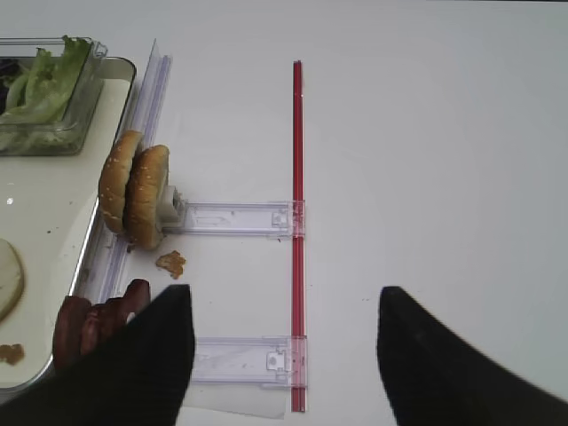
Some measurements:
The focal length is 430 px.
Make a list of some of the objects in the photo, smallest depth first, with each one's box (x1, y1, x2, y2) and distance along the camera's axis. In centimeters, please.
brown food piece: [52, 296, 91, 370], 28.8 cm
brown food piece: [119, 279, 151, 324], 32.6 cm
brown food piece: [99, 130, 143, 234], 33.1 cm
brown food piece: [0, 343, 25, 366], 34.4 cm
brown food piece: [123, 145, 170, 250], 34.7 cm
clear plastic rail: [192, 336, 307, 388], 34.7 cm
red strip: [292, 60, 306, 413], 36.3 cm
round flatbread: [0, 239, 24, 321], 37.1 cm
brown food piece: [155, 250, 186, 280], 39.2 cm
clear plastic rail: [163, 201, 304, 238], 41.8 cm
white tray: [0, 59, 136, 394], 42.3 cm
clear plastic container: [0, 37, 107, 156], 43.5 cm
green lettuce: [0, 36, 91, 124], 45.0 cm
clear plastic rail: [99, 40, 172, 302], 48.6 cm

